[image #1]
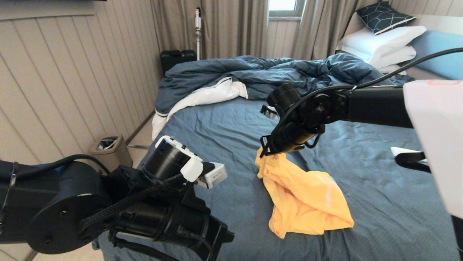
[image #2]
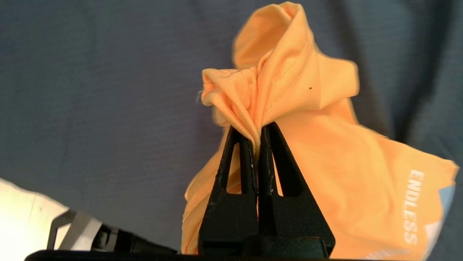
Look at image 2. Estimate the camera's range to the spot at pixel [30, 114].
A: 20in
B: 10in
B
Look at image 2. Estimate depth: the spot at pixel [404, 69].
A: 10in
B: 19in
A
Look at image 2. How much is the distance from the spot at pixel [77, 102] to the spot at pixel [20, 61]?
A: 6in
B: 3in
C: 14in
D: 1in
B
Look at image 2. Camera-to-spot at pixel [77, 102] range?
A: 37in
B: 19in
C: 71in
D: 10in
D
